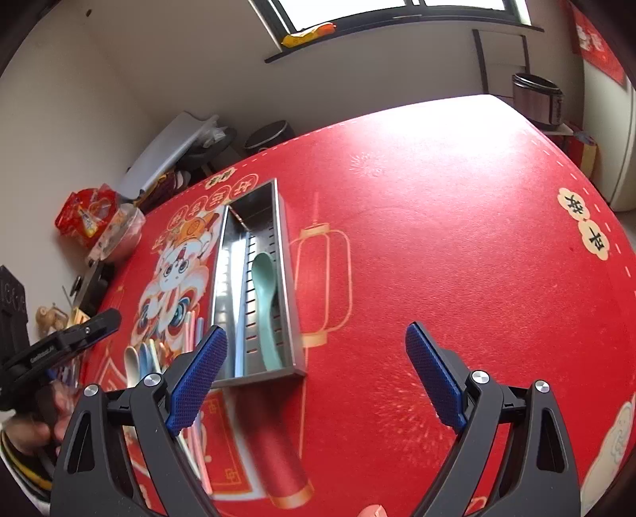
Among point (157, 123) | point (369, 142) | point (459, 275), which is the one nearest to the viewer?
point (459, 275)

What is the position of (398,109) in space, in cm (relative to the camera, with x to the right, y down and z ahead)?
(18.1, -32.5, 42.2)

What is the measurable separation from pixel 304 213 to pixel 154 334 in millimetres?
311

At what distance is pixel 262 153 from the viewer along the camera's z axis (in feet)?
1.765

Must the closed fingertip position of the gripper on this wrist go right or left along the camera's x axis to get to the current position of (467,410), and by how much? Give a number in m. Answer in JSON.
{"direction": "right", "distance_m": 0.048}

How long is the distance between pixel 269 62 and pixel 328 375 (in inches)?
48.26

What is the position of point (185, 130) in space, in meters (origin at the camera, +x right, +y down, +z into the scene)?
(-0.659, -0.690, 1.003)

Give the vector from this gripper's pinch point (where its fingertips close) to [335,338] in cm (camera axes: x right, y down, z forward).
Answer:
(1.9, 3.1, 8.7)

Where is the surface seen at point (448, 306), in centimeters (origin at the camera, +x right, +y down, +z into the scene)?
(11.7, 3.6, 18.8)

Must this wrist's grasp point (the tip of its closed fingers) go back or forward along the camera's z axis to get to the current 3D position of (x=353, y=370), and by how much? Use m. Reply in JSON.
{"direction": "forward", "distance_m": 0.063}

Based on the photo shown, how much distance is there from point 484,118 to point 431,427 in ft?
1.579

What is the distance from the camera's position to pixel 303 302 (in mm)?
253

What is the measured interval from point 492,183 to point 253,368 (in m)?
0.351

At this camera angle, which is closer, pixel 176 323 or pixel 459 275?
pixel 459 275

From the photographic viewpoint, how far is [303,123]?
3.643 ft

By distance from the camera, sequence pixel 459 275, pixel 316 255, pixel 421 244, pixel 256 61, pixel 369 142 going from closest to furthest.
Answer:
pixel 459 275
pixel 421 244
pixel 316 255
pixel 369 142
pixel 256 61

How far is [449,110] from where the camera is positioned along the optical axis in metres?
0.357

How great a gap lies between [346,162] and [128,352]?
1.484ft

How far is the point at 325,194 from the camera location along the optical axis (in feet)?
1.127

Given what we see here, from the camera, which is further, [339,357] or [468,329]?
[339,357]

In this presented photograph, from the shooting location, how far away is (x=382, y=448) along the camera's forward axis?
14.4 cm

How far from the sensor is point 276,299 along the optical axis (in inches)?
10.55

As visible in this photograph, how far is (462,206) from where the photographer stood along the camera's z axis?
0.237 meters

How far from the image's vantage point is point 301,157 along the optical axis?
17.32 inches

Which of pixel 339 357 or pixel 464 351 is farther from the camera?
pixel 339 357

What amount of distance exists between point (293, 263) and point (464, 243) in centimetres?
19.1

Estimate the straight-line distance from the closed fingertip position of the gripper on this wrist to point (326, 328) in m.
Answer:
0.100
